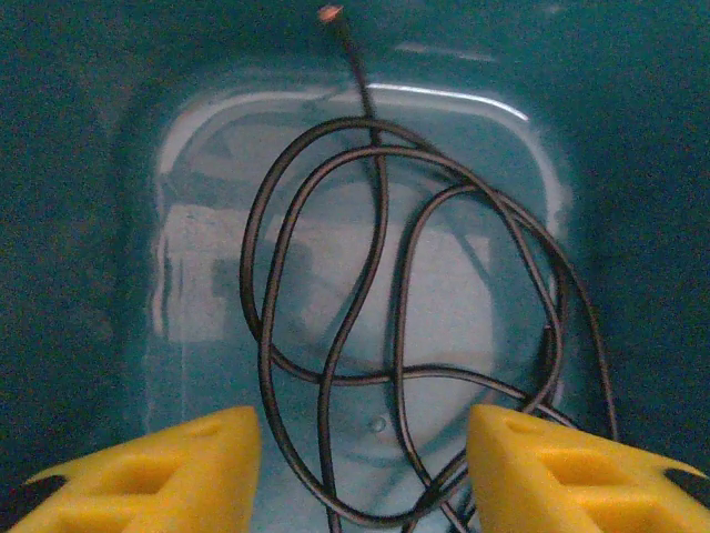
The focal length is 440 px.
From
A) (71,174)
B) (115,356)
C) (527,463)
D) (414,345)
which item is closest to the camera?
(527,463)

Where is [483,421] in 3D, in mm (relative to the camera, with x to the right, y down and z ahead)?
(24, 30, 83)

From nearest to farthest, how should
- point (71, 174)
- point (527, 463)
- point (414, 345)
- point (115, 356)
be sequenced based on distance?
point (527, 463)
point (71, 174)
point (115, 356)
point (414, 345)

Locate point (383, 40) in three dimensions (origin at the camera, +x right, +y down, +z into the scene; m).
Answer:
(0.007, -0.058, 0.111)

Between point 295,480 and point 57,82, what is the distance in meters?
0.116

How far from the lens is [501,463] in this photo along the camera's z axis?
7.3 centimetres

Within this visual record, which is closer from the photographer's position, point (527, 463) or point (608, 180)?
point (527, 463)

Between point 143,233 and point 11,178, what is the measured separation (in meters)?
0.043

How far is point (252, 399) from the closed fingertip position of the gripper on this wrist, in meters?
0.046

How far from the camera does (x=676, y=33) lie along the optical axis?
93mm

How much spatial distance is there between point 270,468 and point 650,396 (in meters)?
0.111

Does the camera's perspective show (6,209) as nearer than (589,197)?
Yes

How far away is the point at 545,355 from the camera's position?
14.5cm

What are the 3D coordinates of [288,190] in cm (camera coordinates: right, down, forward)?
(-2.0, -2.2, 13.0)

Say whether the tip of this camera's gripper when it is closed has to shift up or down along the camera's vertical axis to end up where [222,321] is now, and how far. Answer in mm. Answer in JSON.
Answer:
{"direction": "up", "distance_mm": 19}

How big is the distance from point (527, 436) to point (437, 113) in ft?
0.321

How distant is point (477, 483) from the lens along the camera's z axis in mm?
87

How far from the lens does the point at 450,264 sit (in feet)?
0.459

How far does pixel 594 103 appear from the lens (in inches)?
4.77

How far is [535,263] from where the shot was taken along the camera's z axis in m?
0.138

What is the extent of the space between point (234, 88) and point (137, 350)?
0.077 metres

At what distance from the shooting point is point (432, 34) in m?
0.110

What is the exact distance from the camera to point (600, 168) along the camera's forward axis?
0.431ft

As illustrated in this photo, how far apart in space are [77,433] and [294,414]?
5.5cm

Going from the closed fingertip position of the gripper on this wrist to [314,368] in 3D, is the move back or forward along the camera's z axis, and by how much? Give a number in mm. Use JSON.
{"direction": "forward", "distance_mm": 37}

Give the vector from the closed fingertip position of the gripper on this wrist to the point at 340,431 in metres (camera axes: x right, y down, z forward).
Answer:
(-0.006, 0.015, 0.039)
